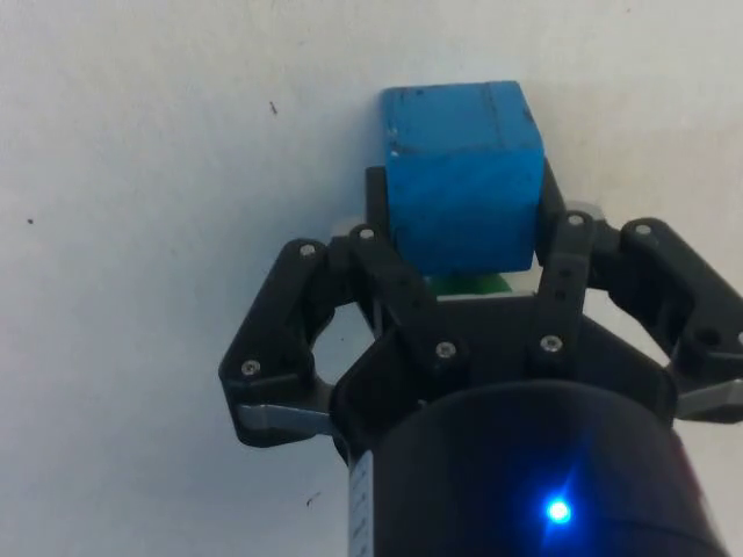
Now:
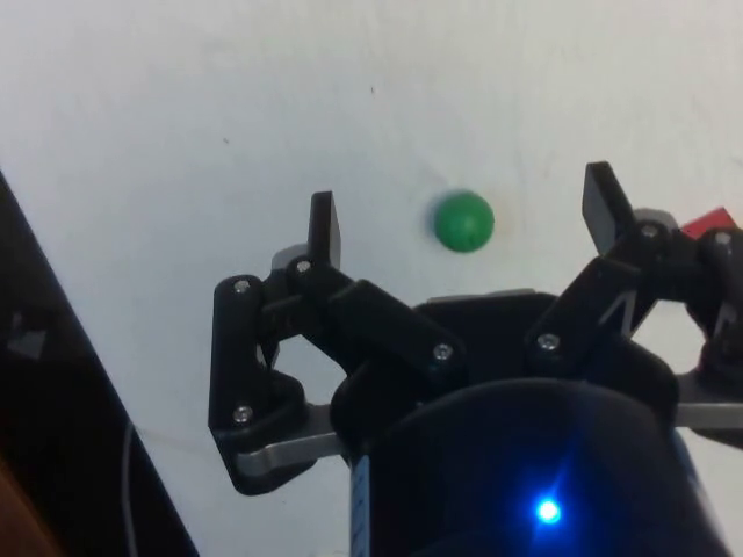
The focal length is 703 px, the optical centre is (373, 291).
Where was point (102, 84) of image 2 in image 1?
out of view
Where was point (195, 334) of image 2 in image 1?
[69, 493]
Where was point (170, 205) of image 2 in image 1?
out of view
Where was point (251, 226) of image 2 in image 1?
[113, 346]
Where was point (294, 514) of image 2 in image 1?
out of view
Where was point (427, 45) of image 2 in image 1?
[368, 19]
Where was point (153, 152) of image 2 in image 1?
out of view
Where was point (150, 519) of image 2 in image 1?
out of view
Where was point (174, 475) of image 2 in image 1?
out of view
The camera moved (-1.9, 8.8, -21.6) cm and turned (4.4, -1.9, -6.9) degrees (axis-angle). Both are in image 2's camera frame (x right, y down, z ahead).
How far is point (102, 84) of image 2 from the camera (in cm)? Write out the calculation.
Match in image 1: out of view, so can't triangulate
Depth by eye: about 49.3 cm
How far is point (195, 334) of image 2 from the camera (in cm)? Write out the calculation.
Match in image 1: (69, 493)
Lens distortion: small
With the camera's turn undone = (69, 493) rotated by (-4.4, 1.9, 6.9) degrees = (64, 512)
Disparity in y = 512 - 334 = 178 px
Pixels from centre = 512 - 291 = 221 px
Depth = (focal length * move down - pixels from centre * move ahead) / disparity = (703 * 8.8 - 221 * (-21.6)) / 178 = (6186.4 - (-4773.6)) / 178 = 10960 / 178 = 61.6 cm
